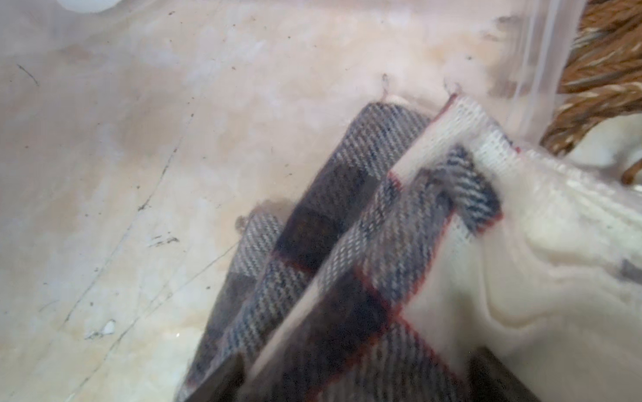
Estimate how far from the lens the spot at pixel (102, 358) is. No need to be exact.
15 centimetres.

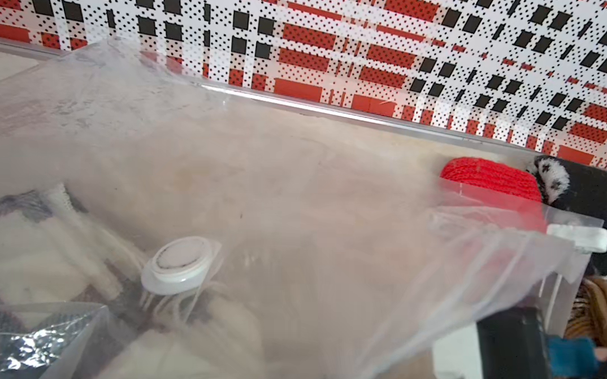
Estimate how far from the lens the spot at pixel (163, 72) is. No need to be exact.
49 centimetres.

